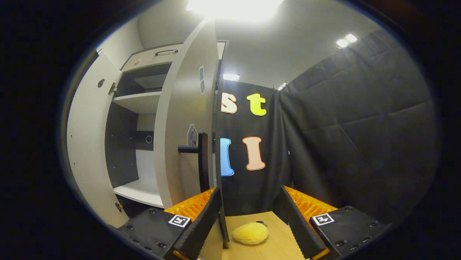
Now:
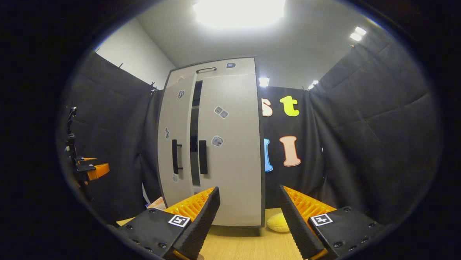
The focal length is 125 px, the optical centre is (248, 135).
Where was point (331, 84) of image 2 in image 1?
[306, 85]
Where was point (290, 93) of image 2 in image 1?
[258, 91]
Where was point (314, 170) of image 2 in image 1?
[279, 175]
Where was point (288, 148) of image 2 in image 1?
[251, 151]
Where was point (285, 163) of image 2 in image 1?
[248, 167]
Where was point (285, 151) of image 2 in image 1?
[248, 153]
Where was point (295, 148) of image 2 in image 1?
[260, 151]
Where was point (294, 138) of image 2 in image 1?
[259, 139]
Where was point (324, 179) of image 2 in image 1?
[291, 185]
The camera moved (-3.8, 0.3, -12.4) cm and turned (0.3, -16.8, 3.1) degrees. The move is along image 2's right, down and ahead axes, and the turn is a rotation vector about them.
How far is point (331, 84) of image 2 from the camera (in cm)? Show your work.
Same point in image 1: (306, 85)
Lens distortion: too large to triangulate
Depth by eye ~ 85.8 cm
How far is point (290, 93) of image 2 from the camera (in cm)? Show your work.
Same point in image 1: (258, 91)
Lens distortion: too large to triangulate
Depth by eye ~ 127.4 cm
